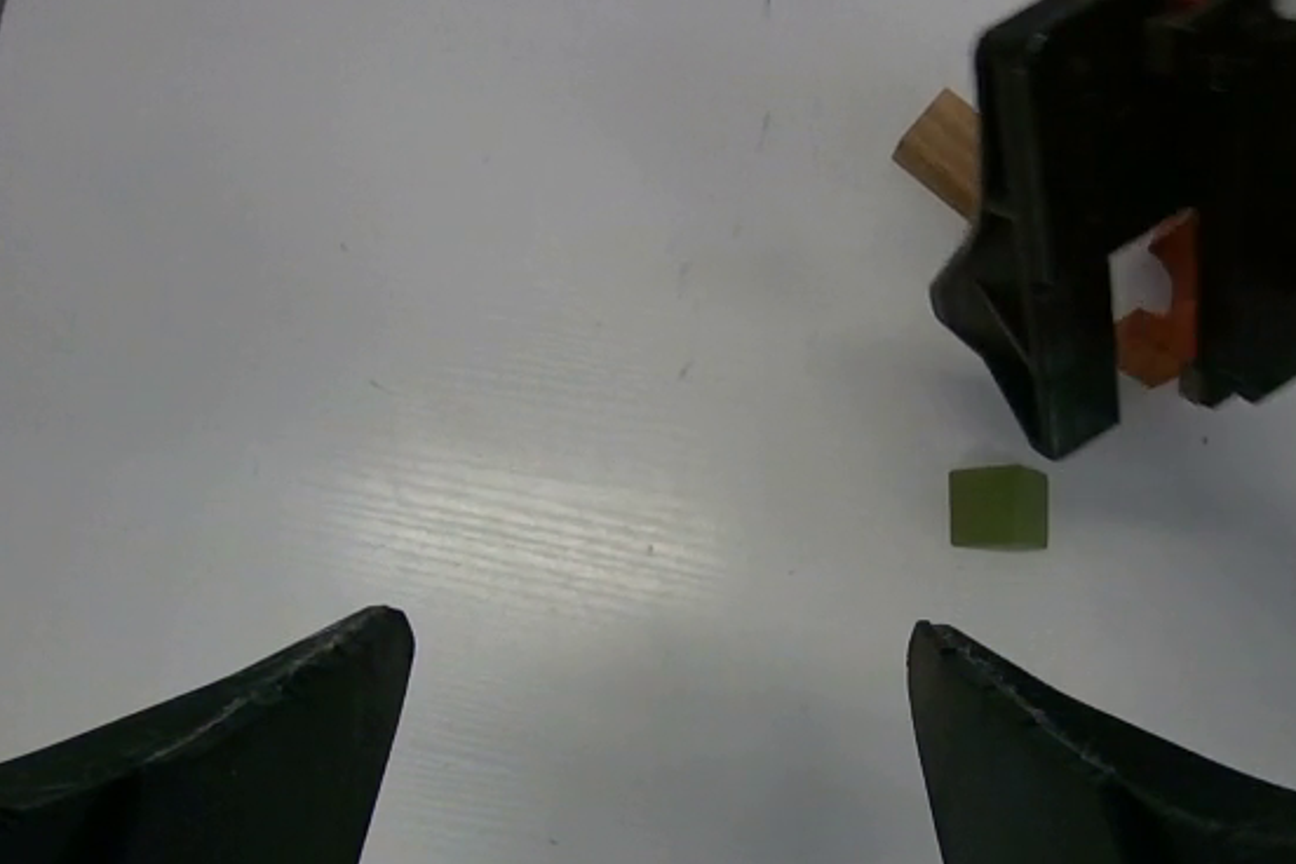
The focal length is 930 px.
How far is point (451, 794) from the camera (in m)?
0.336
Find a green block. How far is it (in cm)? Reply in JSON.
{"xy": [1001, 503], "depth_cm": 34.0}
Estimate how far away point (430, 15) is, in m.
0.364
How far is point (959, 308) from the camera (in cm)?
25.4
